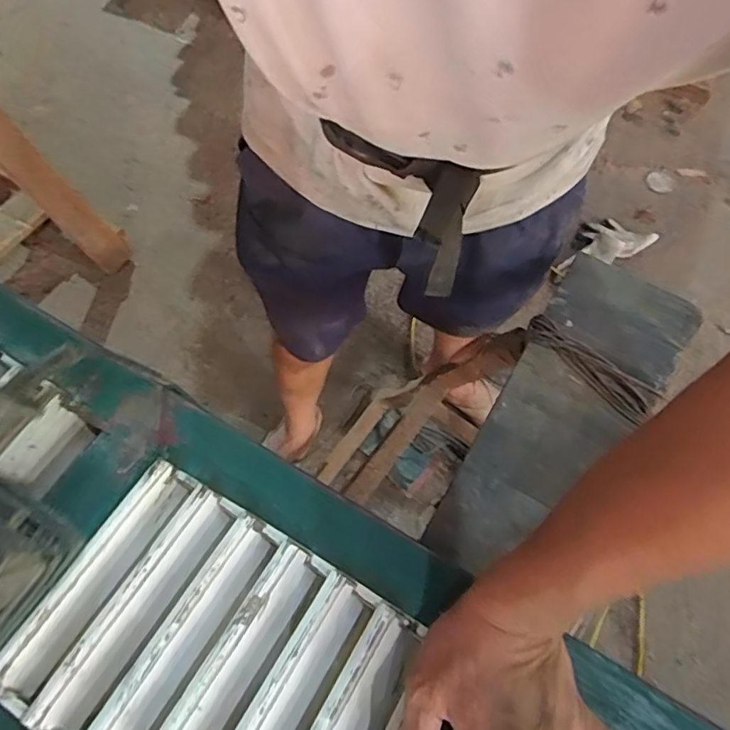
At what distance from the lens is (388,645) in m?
0.381

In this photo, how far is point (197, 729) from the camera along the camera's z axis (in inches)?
14.10

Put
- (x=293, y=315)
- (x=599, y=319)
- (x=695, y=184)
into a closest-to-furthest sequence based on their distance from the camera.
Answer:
(x=599, y=319) < (x=293, y=315) < (x=695, y=184)

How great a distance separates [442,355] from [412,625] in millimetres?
812

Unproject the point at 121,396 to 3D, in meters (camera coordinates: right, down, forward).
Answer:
(-0.200, 0.026, 0.457)

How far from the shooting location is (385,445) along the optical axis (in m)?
0.820

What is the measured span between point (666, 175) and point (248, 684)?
6.138 feet

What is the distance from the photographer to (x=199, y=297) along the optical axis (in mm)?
1412

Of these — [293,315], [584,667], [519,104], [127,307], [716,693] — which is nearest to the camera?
[519,104]

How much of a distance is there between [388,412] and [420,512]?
0.757ft

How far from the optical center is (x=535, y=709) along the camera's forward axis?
33.1cm

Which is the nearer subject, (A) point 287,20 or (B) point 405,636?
(A) point 287,20

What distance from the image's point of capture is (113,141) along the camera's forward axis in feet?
5.426

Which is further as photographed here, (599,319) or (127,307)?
(127,307)

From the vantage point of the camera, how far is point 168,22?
2019mm

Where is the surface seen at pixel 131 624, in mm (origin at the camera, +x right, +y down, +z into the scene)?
(-161, 180, 386)

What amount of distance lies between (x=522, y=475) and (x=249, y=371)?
911 millimetres

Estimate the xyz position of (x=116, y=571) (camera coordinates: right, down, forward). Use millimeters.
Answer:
(-181, 150, 406)

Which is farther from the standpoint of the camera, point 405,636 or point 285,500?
point 285,500

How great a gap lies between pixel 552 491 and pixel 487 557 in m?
0.089

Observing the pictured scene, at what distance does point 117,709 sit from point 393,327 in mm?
1137

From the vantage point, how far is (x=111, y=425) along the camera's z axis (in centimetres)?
44.7

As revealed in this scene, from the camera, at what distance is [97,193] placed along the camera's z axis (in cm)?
157.1
